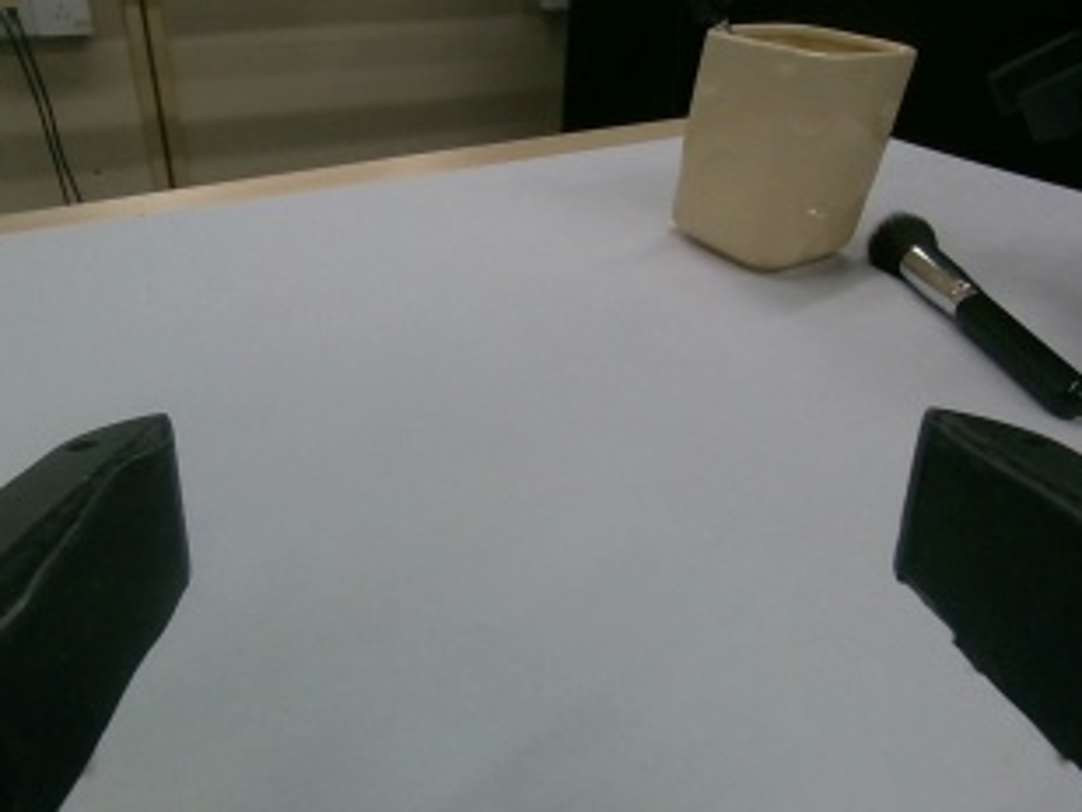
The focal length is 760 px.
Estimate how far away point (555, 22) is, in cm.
176.8
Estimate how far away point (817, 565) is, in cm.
22.7
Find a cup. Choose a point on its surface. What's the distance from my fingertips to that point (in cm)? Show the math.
Where the fingertips would meet: pixel (531, 443), depth ≈ 11.4 cm
Cup: pixel (796, 92), depth ≈ 34.7 cm
Forward = object depth − fingertip depth = 34.7 − 11.4 = 23.3 cm
Right of the fingertips ≈ 14.2 cm
Down from the fingertips ≈ -14.5 cm
Distance = √(forward² + right² + down²) = √(23.3² + 14.2² + (-14.5)²) = 30.9 cm
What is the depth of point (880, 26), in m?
0.93
